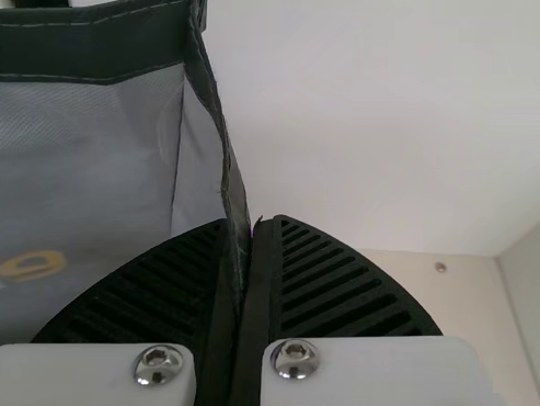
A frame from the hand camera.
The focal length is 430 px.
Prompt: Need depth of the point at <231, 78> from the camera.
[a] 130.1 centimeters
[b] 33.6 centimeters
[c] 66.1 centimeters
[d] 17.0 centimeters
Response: [b] 33.6 centimeters

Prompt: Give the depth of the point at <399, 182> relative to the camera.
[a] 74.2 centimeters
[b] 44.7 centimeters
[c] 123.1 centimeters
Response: [b] 44.7 centimeters

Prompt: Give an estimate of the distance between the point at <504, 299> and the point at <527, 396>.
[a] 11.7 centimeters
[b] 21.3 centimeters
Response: [a] 11.7 centimeters

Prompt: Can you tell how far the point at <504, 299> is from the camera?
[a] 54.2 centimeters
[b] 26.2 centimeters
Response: [a] 54.2 centimeters

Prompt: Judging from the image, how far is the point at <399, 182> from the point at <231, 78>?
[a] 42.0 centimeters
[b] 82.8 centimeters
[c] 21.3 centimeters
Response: [c] 21.3 centimeters

